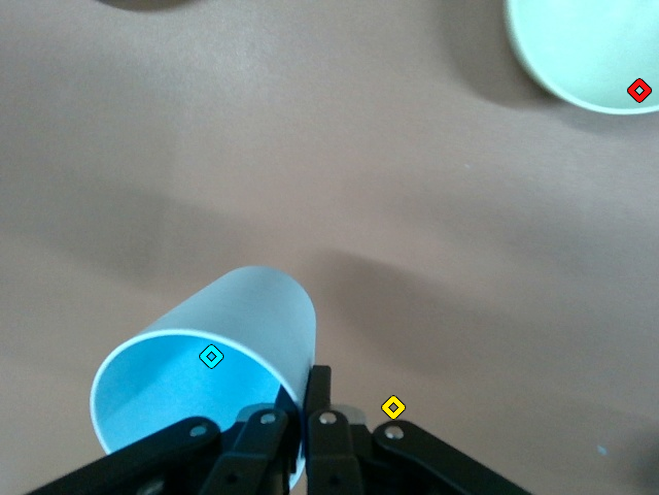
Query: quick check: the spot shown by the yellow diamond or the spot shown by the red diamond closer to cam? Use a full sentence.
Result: Between the spot shown by the red diamond and the spot shown by the yellow diamond, the nearer to the camera turns out to be the spot shown by the red diamond.
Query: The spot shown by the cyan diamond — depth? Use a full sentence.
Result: The estimated depth of the spot shown by the cyan diamond from the camera is 20.4 cm.
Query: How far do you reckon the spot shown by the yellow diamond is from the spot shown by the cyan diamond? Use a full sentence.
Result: The segment joining the spot shown by the yellow diamond and the spot shown by the cyan diamond has a length of 19.8 cm.
